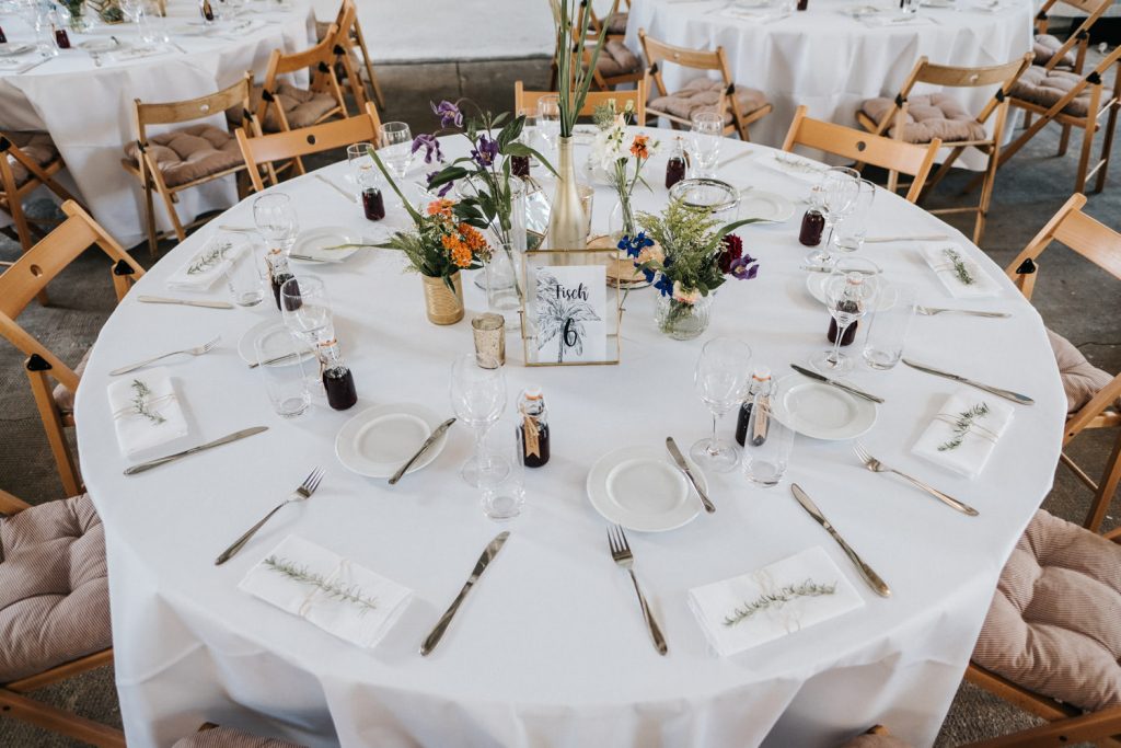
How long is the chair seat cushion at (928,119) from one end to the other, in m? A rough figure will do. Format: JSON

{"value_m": 0.38}

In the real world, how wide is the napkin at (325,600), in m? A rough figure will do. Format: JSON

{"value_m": 0.08}

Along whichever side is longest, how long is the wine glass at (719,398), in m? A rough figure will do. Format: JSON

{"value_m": 0.17}

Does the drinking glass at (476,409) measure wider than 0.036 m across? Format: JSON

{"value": true}

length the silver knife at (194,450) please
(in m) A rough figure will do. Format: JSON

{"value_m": 0.20}

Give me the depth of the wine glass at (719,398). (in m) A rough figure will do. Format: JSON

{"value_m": 1.20}

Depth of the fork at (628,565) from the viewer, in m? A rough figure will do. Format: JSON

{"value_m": 1.08}

